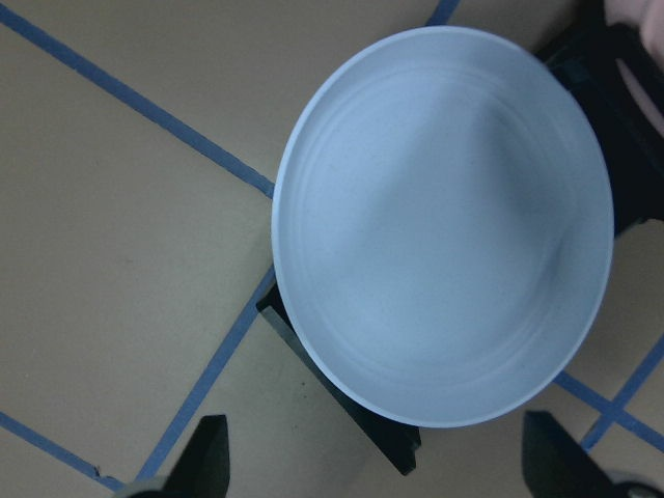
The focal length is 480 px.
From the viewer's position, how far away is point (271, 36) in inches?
11.12

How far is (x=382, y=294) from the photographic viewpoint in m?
0.28

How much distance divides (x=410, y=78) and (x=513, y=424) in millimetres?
238

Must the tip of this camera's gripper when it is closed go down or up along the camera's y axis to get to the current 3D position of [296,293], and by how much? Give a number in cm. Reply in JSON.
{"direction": "up", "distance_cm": 3.7}

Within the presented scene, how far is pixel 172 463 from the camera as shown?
1.079 ft

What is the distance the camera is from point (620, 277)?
0.31m

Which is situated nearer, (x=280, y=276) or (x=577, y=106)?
(x=280, y=276)

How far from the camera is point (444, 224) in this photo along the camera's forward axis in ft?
0.92

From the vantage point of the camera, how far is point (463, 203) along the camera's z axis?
0.912 ft

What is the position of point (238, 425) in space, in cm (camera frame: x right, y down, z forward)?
(-6.6, 11.9, 32.7)

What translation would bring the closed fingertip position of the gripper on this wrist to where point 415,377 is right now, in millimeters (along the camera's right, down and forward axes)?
(32, 13, 107)

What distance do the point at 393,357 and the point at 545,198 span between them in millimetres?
125

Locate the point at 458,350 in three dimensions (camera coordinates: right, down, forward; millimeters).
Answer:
(72, 58, 280)

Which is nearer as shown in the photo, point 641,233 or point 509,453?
point 641,233

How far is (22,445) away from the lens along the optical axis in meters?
0.33

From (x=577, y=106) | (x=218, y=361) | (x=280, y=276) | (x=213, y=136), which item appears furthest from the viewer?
(x=218, y=361)

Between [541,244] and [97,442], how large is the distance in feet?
1.04

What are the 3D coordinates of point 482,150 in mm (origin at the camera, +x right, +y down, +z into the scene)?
(84, -57, 272)

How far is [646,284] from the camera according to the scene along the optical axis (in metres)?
0.31

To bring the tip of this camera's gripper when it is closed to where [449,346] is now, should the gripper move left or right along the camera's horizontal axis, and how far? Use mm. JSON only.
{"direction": "right", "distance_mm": 54}

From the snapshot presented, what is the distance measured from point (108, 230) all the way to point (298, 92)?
0.15m

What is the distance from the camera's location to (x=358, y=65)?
0.22 metres

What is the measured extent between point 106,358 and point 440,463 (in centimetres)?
23.7

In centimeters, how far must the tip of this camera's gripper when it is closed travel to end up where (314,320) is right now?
8.8

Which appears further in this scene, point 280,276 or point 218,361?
point 218,361

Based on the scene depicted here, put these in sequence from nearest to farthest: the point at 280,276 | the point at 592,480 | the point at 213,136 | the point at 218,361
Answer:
the point at 592,480, the point at 280,276, the point at 213,136, the point at 218,361

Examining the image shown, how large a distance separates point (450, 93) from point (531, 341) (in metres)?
0.15
